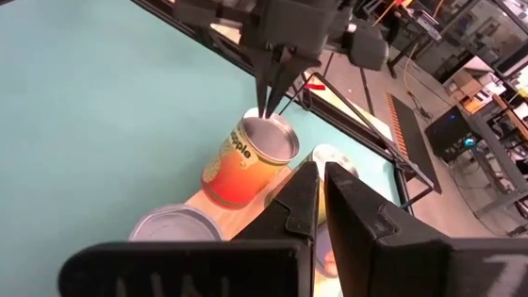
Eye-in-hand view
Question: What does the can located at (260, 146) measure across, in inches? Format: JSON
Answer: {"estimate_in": 2.4}

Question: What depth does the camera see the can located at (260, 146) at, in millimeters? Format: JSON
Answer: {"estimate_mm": 286}

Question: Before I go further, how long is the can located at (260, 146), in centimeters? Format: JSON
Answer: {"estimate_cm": 11.7}

